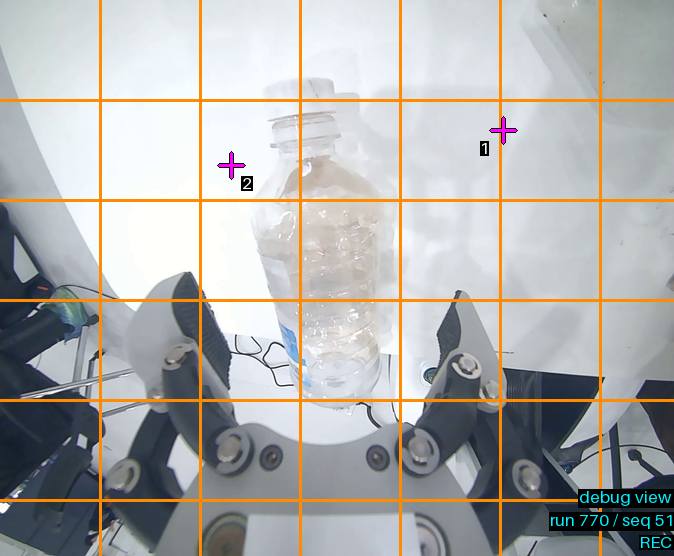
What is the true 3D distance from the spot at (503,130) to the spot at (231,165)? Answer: About 6 inches apart.
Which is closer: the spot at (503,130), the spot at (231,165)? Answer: The spot at (503,130), I think.
